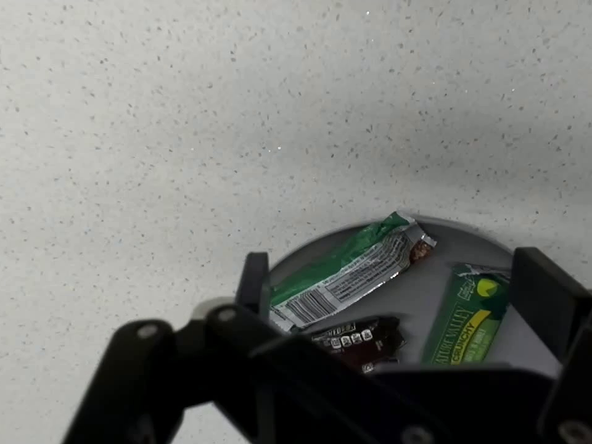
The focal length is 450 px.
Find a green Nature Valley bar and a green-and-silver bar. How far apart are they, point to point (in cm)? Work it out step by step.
Green Nature Valley bar: pixel (465, 320), depth ≈ 33.1 cm
Green-and-silver bar: pixel (348, 272), depth ≈ 31.9 cm
Gap in the image plane ≈ 9.5 cm
Depth gap = 33.1 - 31.9 = 1.2 cm
Straight-line distance = √(gap in the image plane² + depth gap²) = √(9.5² + 1.2²) = 9.6 cm
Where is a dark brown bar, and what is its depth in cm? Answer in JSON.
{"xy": [360, 343], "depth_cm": 35.6}
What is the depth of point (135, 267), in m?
0.360
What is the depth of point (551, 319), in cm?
13.5
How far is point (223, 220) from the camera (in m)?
0.336
